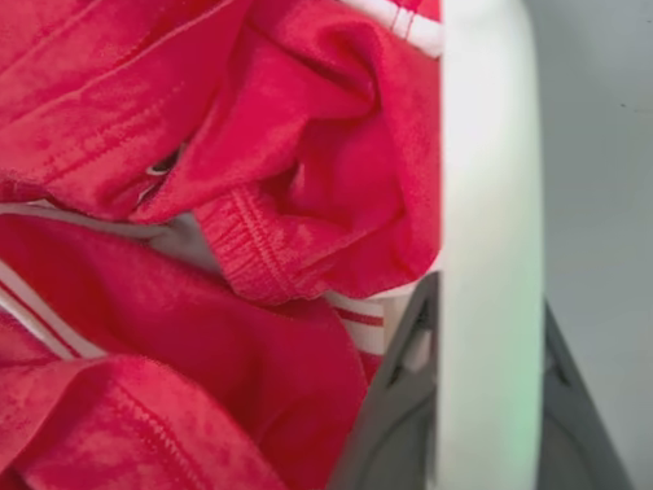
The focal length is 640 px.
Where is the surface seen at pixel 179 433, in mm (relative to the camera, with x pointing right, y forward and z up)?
(-37, 173, -48)

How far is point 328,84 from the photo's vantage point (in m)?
0.206

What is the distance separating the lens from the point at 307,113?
0.667 feet

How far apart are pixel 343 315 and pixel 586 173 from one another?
0.191 meters

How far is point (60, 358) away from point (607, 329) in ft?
0.943

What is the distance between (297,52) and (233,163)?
40mm

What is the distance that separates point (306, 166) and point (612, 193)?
0.214 meters

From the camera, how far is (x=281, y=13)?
0.201 m

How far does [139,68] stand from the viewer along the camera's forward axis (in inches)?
7.37

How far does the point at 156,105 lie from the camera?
19.4 centimetres

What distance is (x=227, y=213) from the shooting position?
8.13 inches

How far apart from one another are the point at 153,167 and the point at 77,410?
0.073 metres

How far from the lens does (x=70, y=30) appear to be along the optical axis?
0.183 metres

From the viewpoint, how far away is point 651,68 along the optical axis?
1.054 feet

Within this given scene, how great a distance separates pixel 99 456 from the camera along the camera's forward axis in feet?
0.566

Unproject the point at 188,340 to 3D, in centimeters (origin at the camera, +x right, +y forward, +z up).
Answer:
(-4.1, 20.7, -2.9)

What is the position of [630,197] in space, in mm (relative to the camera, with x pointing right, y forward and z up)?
(170, 338, 28)

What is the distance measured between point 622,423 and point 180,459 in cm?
28.9
